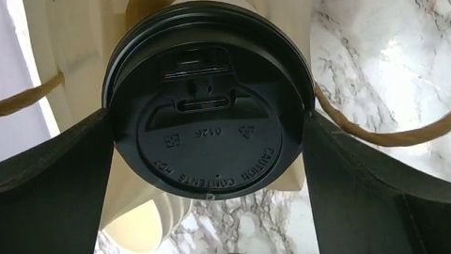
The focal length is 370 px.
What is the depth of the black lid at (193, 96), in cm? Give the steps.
Real size ≈ 7.7 cm
Opposite edges: (107, 73), (301, 126)
Apparent size = √((301 - 107)² + (126 - 73)²) = 201 px
Depth = focal length × real size / apparent size = 370 × 7.7 / 201 = 14.2 cm
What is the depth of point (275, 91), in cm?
13.4
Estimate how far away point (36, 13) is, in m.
0.15
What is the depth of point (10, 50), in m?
0.63
